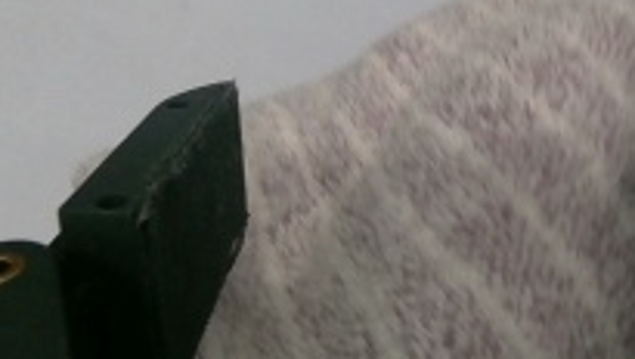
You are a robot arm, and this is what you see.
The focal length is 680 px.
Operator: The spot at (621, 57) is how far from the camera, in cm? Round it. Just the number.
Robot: 13
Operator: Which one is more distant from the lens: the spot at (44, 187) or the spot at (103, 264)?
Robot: spot at (44, 187)
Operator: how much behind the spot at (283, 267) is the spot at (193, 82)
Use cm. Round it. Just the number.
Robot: 7
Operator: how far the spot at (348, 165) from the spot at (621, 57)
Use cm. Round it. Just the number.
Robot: 6
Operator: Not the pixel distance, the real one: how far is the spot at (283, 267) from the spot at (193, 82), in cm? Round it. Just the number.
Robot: 9
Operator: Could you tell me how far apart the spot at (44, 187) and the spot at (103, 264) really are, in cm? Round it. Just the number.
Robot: 13
